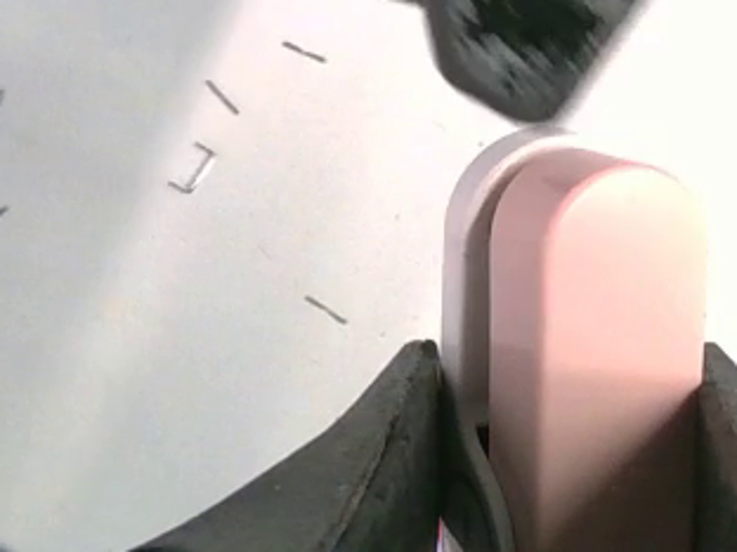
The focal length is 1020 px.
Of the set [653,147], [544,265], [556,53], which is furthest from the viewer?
[653,147]

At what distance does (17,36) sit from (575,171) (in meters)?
0.22

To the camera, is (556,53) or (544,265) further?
(544,265)

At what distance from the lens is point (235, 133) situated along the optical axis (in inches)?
11.20

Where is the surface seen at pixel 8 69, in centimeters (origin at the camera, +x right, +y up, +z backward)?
(-9.3, 5.5, -29.3)

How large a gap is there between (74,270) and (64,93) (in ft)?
0.16

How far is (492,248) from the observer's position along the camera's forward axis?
4.79 inches

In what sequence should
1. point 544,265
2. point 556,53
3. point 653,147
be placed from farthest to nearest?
point 653,147 > point 544,265 > point 556,53

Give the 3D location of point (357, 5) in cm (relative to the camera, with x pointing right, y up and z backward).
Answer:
(-0.2, 7.5, -28.6)

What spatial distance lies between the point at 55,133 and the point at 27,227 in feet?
0.09

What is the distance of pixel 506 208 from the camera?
4.73 inches

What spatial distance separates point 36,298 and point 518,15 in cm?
22.2

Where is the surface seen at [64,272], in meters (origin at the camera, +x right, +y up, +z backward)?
(-0.076, 0.001, -0.284)

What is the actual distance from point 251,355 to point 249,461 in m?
0.03

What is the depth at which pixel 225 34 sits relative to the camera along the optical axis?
0.947 ft

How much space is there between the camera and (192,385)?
276mm

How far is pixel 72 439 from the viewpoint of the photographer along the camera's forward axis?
27.8 centimetres

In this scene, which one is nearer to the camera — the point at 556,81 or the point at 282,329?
the point at 556,81

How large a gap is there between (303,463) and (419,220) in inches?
7.04

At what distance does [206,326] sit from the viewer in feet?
0.91

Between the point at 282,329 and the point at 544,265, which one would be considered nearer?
the point at 544,265

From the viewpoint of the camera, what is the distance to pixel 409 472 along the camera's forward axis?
0.339 feet

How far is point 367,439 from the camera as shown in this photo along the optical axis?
10.7 centimetres
